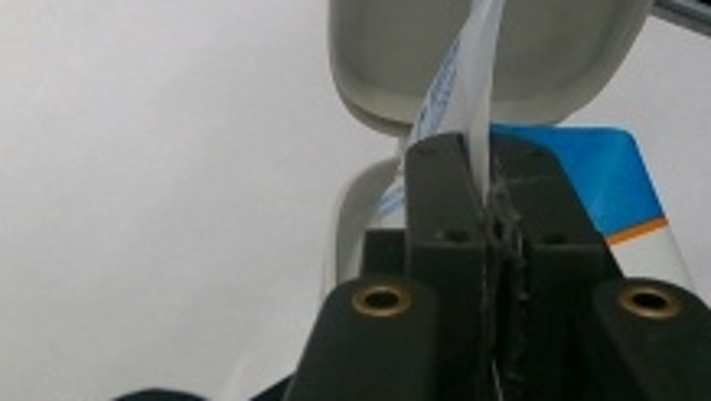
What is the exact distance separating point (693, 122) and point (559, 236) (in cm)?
30.4

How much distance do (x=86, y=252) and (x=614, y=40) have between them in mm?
207

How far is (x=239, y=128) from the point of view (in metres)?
0.322

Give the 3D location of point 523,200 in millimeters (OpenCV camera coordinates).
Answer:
(23, 0, 96)

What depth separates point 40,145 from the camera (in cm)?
30.9

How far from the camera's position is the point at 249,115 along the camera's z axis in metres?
0.328

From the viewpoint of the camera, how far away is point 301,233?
291 mm

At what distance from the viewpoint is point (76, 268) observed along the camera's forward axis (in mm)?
275

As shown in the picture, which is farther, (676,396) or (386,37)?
(386,37)

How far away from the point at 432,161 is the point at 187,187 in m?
0.203

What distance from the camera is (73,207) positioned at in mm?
291

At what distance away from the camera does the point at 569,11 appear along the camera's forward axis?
0.169m

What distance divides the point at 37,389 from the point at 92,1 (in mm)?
202

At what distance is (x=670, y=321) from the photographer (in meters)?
0.072

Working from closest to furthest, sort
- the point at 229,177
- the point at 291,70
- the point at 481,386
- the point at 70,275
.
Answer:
the point at 481,386
the point at 70,275
the point at 229,177
the point at 291,70

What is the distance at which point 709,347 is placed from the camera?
0.067 metres

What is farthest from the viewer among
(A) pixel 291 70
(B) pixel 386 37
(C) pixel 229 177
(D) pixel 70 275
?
(A) pixel 291 70

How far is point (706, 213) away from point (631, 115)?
64 millimetres

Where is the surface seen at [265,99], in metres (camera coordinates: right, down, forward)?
(-0.040, -0.047, 0.334)

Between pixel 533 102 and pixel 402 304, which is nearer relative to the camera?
pixel 402 304

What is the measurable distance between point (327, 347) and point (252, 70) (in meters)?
0.288

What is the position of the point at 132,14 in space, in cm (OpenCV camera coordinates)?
(-10.9, -9.2, 36.0)

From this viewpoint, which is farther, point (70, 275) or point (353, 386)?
point (70, 275)
